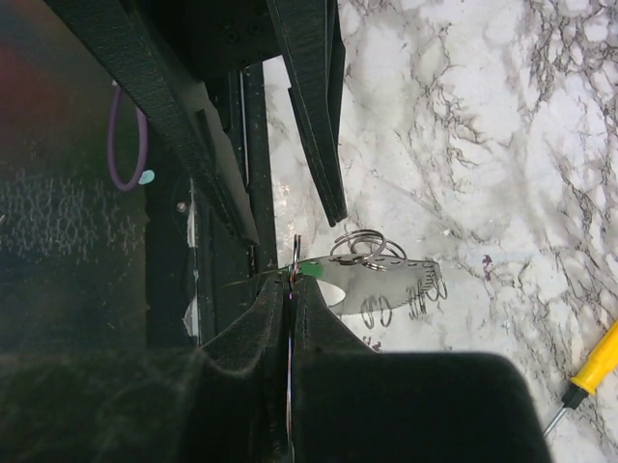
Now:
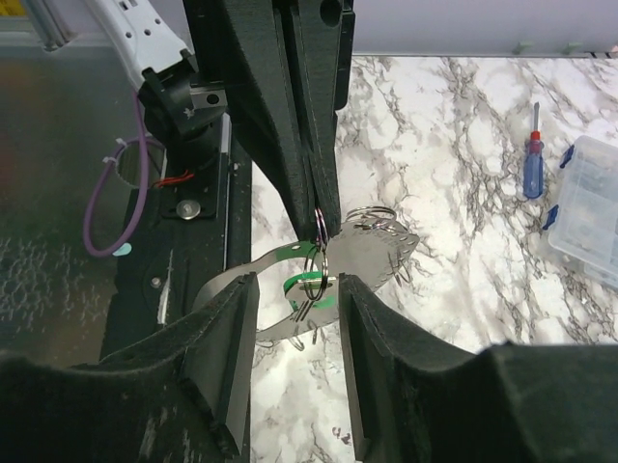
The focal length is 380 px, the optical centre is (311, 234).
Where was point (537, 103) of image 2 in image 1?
out of view
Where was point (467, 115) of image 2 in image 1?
out of view
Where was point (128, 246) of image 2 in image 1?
[151, 173]
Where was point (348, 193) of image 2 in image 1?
[374, 76]
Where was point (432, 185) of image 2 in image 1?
[483, 47]
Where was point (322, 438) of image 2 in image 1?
hidden
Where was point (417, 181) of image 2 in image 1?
[463, 45]
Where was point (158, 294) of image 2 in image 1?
[185, 218]
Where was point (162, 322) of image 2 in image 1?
[193, 246]
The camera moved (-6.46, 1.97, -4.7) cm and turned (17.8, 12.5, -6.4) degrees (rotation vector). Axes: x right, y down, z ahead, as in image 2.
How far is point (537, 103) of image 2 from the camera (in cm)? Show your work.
In image 1: out of view, so can't triangulate
Depth ≈ 60.5 cm
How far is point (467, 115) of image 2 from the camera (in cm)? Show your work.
In image 1: out of view, so can't triangulate
Depth ≈ 60.0 cm
